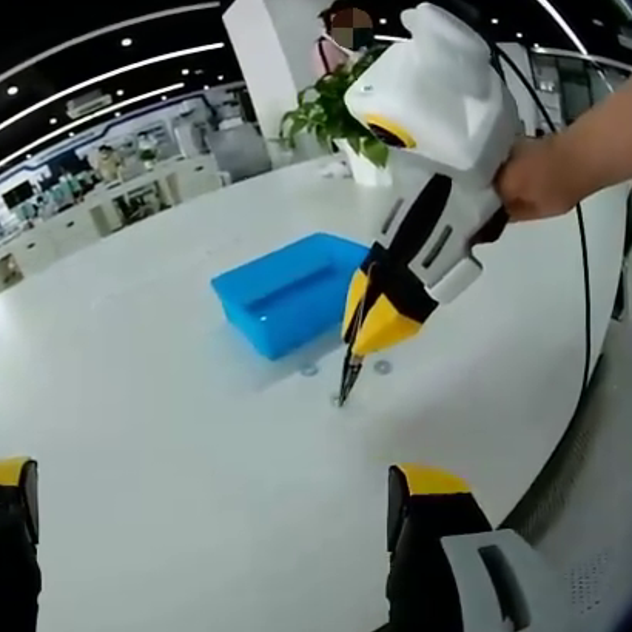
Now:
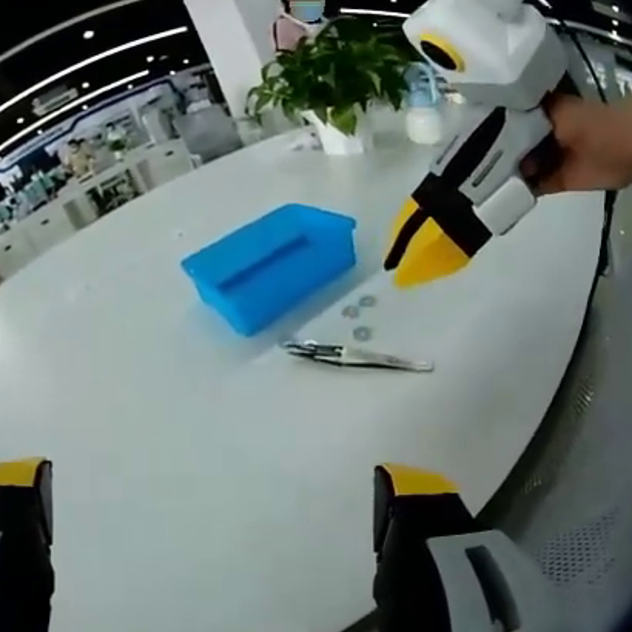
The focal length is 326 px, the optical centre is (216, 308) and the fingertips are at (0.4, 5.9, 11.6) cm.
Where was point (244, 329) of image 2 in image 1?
[268, 352]
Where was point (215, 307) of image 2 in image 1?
[240, 328]
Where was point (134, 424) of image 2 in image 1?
[150, 436]
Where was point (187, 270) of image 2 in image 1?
[215, 289]
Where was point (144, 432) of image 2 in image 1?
[159, 444]
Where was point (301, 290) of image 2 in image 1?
[326, 319]
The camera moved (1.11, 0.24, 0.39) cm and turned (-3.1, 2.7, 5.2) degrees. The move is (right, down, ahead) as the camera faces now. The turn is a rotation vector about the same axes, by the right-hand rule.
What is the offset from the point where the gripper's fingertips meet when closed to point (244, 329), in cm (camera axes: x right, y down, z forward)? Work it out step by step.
Same point in image 1: (268, 352)
Lens distortion: too large to triangulate
Estimated depth ≈ 30.4 cm
Right of the camera = (x - centre x) * depth / focal length = (244 - 216) * 30.4 / 326 = 2.6 cm
Down from the camera = (y - centre y) * depth / focal length = (329 - 308) * 30.4 / 326 = 2.0 cm
Offset = (right, down, depth) - fingertips = (2.6, 2.0, 30.4) - (0.4, 5.9, 11.6) = (2.2, -3.9, 18.8) cm
If I closed now, would that point be between the fingertips? no
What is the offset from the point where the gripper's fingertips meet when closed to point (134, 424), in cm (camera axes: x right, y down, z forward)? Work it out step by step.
Same point in image 1: (150, 436)
Lens distortion: too large to triangulate
Estimated depth ≈ 27.7 cm
Right of the camera ≈ -7.4 cm
Down from the camera ≈ 10.6 cm
Offset = (right, down, depth) - fingertips = (-7.4, 10.6, 27.7) - (0.4, 5.9, 11.6) = (-7.8, 4.7, 16.1) cm
If I closed now, would that point be between the fingertips? no
